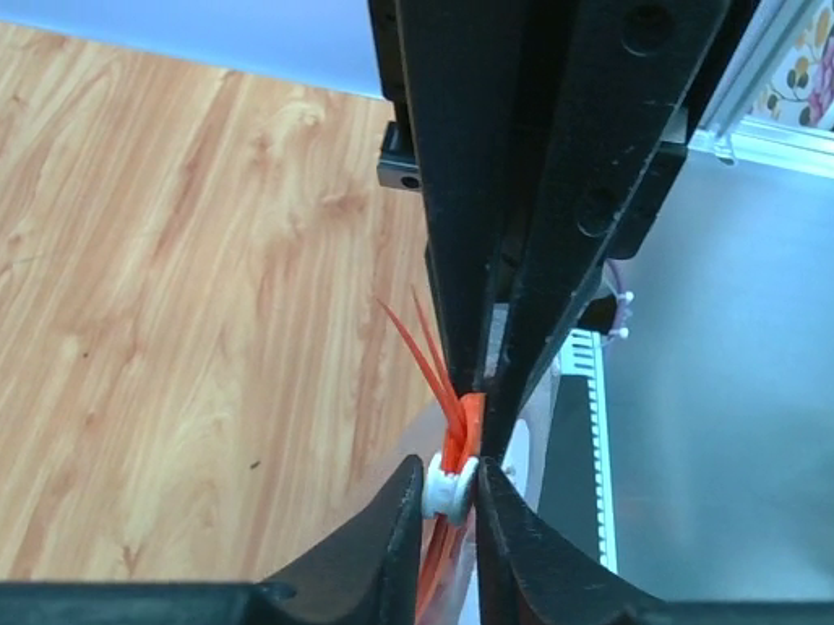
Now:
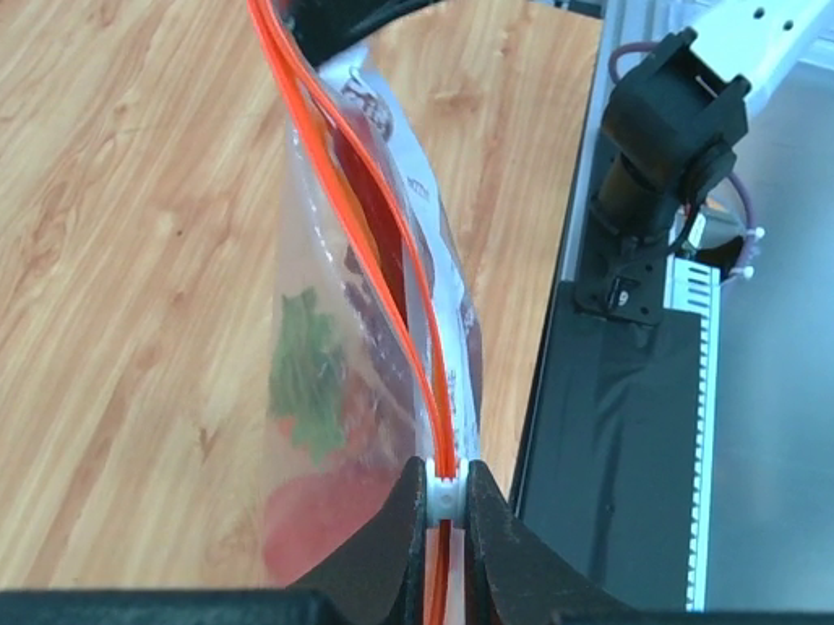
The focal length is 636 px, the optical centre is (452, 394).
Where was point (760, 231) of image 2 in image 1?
[629, 294]
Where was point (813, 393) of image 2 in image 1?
[694, 435]
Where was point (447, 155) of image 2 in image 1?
[340, 253]
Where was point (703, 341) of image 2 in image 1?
[592, 400]
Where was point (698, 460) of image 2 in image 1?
[600, 509]
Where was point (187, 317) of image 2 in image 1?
[100, 437]
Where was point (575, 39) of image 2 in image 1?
hidden
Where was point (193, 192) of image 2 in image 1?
[96, 314]
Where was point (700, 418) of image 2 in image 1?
[597, 471]
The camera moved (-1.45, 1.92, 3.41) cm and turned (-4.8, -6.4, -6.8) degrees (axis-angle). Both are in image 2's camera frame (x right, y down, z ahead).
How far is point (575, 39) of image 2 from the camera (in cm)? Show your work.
In image 1: hidden, so can't triangulate
Depth by eye ≈ 60.3 cm
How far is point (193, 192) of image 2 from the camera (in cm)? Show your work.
In image 1: (96, 314)
Lens distortion: small
Corrected for the turn = (96, 314) rotated by (4.8, 6.4, 6.8) degrees = (193, 229)
Parallax in y = 229 - 192 = 37 px
Pixels from centre = 229 - 394 = -165 px
Depth = (focal length * move down - pixels from centre * move ahead) / parallax = (636 * 1.92 - (-165) * 3.41) / 37 = (1221.12 - (-562.65)) / 37 = 1783.77 / 37 = 48.2 cm
